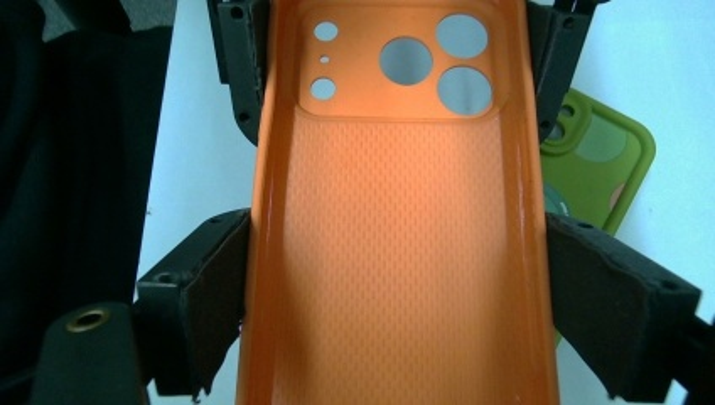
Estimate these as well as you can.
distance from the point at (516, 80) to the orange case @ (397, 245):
5.2 cm
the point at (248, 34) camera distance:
8.3 cm
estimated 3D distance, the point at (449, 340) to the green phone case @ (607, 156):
15.6 cm
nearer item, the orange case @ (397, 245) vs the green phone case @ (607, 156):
the orange case
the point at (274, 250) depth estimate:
8.8 cm
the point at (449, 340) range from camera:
8.4 cm
